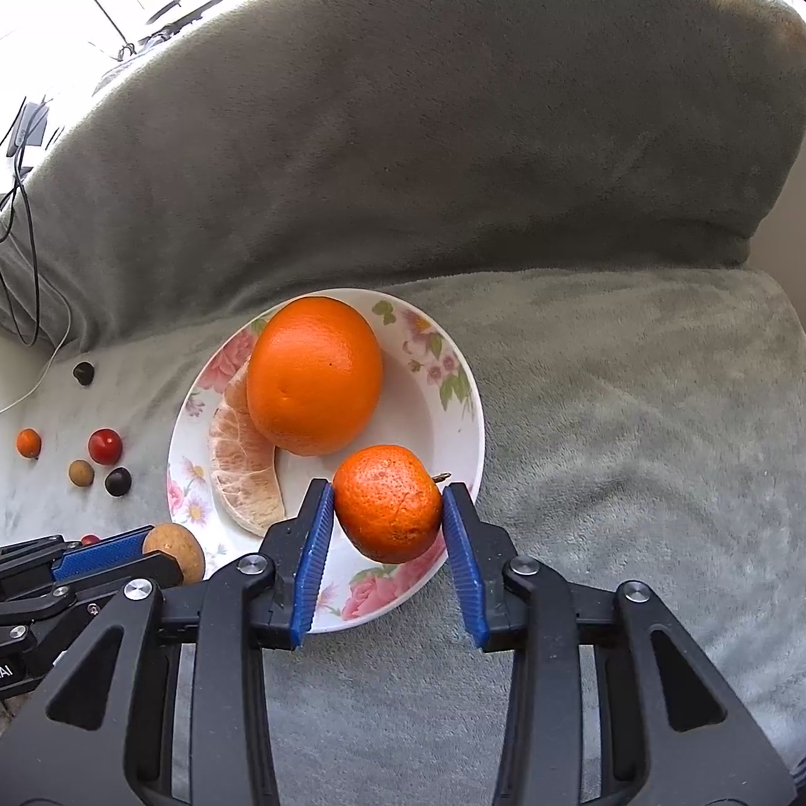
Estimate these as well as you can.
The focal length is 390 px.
Is the orange at (313, 382) less than 11 centimeters wide? Return a boolean.
true
Across the image, toward the flowered plate at (428, 410), which way does the peeled citrus segment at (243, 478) need to go? Left or right?
right
